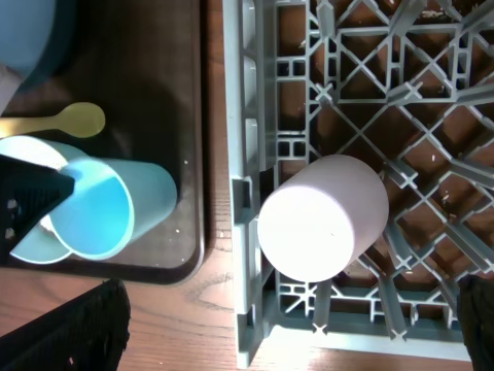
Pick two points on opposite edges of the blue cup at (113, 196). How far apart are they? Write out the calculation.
Physical span ≈ 7.6 cm
Edge pixels: (109, 256), (117, 160)
Span in the image = √((117 - 109)² + (256 - 160)²) = 96 px
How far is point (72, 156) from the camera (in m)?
0.305
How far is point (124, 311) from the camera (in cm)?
9.3
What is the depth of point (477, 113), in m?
0.261
